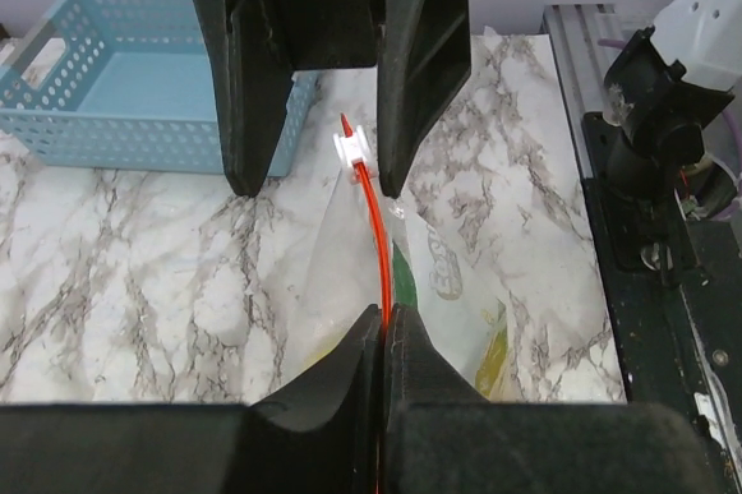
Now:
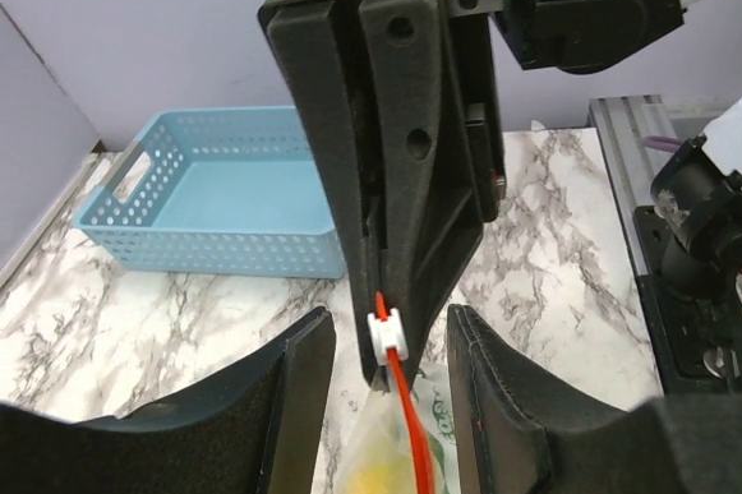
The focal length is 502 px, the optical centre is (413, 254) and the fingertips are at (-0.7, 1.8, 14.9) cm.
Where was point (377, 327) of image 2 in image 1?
[342, 144]
